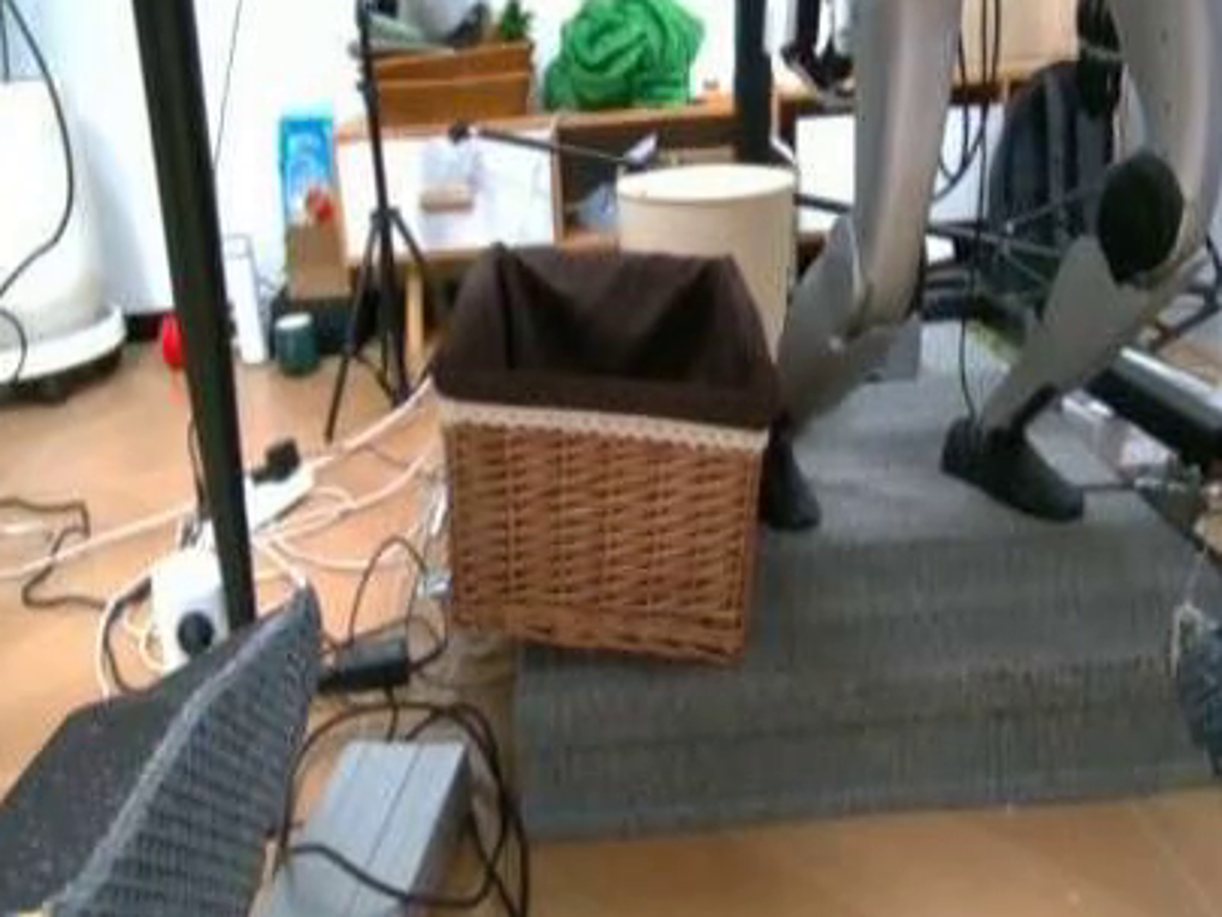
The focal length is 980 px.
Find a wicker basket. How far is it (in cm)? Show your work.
Pixel: (603, 528)
Endpoints: (454, 520), (756, 545)
Size in the image = √((756 − 454)² + (545 − 520)²) = 303 px
Real size ≈ 28.8 cm
Distance = focal length × real size / size in the image = 980 × 28.8 / 303 = 93.1 cm
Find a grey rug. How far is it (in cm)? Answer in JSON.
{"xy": [954, 652], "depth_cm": 97.2}
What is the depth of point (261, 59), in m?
2.367
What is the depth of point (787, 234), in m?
1.336
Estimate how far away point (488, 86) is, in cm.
213.8
